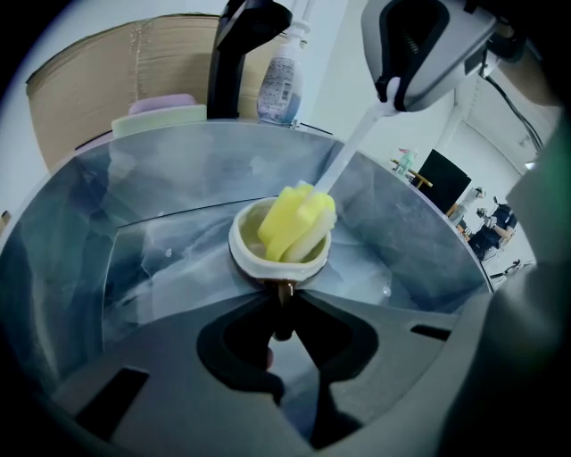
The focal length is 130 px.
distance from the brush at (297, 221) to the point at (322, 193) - 3.4 centimetres.
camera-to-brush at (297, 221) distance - 11.0 centimetres.
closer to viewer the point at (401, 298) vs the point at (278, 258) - The point at (278, 258).
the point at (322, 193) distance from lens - 11.4 centimetres.
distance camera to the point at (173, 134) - 10.9 centimetres.
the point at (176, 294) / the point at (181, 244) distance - 7.0 centimetres.
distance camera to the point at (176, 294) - 11.5 centimetres.
